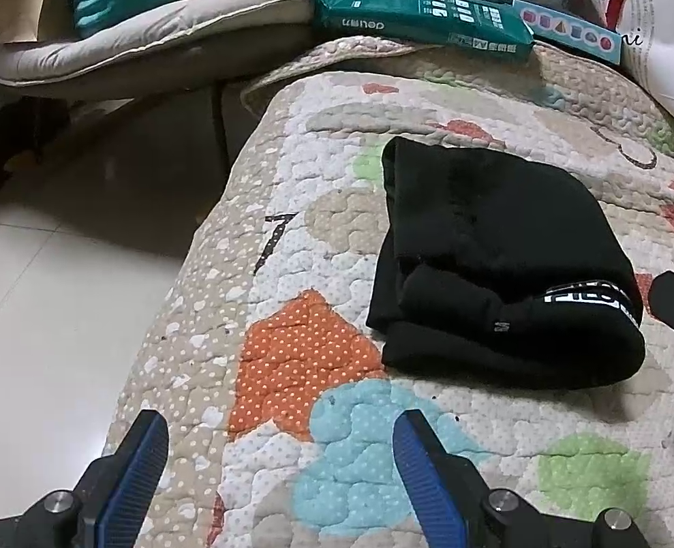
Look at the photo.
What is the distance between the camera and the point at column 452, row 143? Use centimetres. Approximately 39.3 cm
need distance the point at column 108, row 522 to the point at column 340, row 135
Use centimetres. Approximately 39.2 cm
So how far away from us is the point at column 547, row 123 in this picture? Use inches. Approximately 19.4 in
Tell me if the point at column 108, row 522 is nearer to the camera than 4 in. Yes
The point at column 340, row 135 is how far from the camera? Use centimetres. Approximately 40.2 cm
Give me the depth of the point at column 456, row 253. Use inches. Approximately 8.8 in
